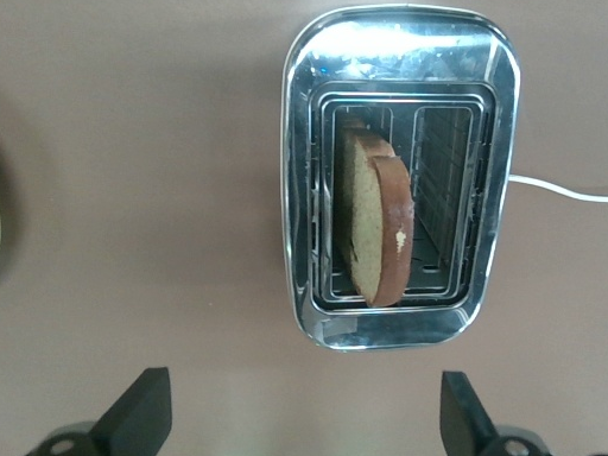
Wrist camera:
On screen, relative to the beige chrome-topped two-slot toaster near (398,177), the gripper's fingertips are lower.
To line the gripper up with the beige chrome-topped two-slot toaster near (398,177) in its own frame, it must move 6.9 cm up.
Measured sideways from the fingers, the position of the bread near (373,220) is 3.1 cm right.
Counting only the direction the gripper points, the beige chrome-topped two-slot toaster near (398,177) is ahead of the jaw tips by 10.5 cm.
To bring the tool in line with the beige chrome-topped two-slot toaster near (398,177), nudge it right.
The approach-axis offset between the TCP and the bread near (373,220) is 11.6 cm.
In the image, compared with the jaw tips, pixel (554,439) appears lower.
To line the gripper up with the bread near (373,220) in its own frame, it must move 4.3 cm up.
